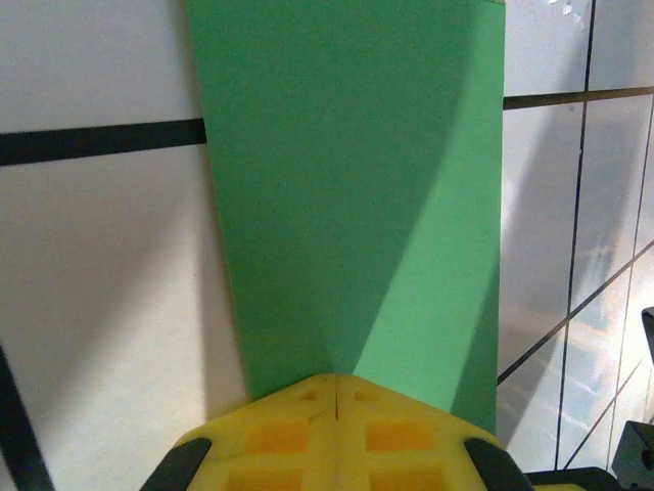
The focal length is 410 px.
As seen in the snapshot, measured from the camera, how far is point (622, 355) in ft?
0.89

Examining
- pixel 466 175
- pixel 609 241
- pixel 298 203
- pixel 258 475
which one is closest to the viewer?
pixel 258 475

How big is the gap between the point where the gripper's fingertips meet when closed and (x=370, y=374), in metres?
0.01

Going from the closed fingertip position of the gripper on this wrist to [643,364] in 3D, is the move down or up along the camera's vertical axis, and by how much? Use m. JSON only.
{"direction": "down", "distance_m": 0.059}

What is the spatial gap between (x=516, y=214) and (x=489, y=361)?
53 millimetres

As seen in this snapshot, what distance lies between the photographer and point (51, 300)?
0.06 m

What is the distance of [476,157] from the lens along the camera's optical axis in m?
0.12

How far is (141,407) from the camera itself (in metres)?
0.07

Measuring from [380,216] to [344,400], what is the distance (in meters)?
0.04

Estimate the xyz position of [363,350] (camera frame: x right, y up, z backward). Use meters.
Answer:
(0.009, -0.025, -0.100)

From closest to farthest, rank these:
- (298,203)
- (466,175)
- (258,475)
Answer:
(258,475) → (298,203) → (466,175)

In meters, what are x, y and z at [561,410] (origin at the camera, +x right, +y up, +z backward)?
(0.123, -0.085, -0.209)

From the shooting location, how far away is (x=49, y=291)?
5.6cm

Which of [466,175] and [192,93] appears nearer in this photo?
[192,93]

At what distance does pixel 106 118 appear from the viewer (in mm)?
57

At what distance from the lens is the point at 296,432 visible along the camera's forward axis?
7.2cm

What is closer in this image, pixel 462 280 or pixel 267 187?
pixel 267 187

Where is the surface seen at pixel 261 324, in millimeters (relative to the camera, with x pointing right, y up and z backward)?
(-13, -15, -79)

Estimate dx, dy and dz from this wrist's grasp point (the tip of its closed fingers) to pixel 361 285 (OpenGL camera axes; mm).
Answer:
(7, 25, -2)

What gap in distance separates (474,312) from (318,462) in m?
0.09

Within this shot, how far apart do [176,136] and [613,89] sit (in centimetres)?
20.1

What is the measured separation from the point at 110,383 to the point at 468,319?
0.344 feet

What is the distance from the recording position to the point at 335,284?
90 mm

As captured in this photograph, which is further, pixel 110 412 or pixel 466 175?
pixel 466 175

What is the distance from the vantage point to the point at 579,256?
0.19m

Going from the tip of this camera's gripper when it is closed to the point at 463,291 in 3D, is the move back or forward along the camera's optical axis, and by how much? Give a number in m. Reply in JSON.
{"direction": "forward", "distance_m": 0.032}

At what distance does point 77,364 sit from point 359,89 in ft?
0.24
